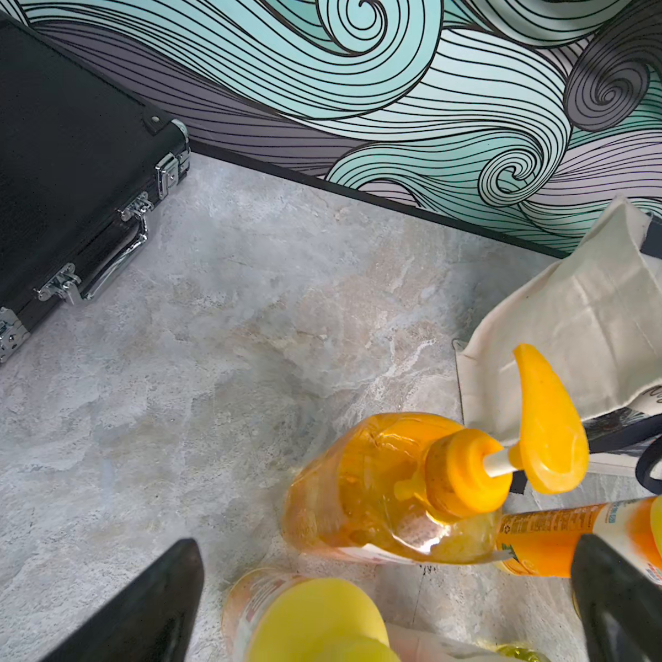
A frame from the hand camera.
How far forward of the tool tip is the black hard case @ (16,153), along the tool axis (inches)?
About 11 inches.
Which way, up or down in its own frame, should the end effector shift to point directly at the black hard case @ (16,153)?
The gripper should go up.
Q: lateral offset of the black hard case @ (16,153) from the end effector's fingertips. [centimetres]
30 centimetres left, approximately.
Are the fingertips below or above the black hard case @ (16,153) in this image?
In the image, the fingertips are below the black hard case @ (16,153).
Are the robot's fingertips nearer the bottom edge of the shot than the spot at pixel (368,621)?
No.
